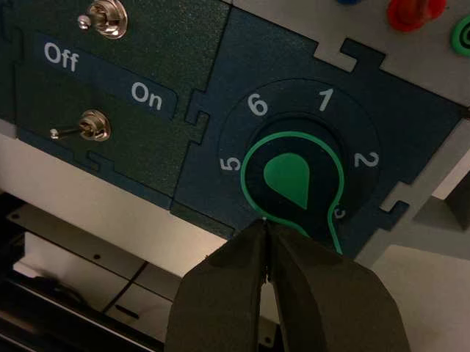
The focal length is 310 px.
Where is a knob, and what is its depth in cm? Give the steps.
Location: (293, 184)
Opposite edges: (241, 182), (344, 188)
Size in the image = √((344 − 241)² + (188 − 182)²) = 103 px
Physical size ≈ 4.1 cm
Distance from the camera = focal length × physical size / size in the image = 310 × 4.1 / 103 = 12.3 cm
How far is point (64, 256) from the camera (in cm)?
48.1
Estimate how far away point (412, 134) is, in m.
0.125
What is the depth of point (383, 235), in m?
0.148
